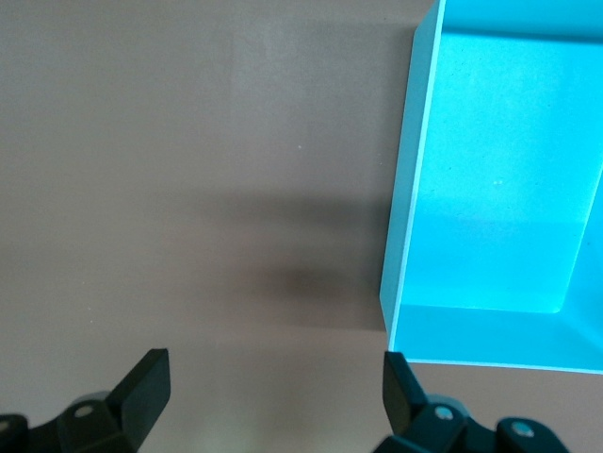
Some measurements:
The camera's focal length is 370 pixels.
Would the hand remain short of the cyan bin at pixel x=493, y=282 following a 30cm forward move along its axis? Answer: No.
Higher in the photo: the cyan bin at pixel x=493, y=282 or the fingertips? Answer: The cyan bin at pixel x=493, y=282.
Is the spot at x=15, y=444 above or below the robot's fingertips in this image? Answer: Below.
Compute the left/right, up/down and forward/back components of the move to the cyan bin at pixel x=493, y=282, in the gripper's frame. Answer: Right by 9.2in / down by 1.3in / forward by 10.0in.
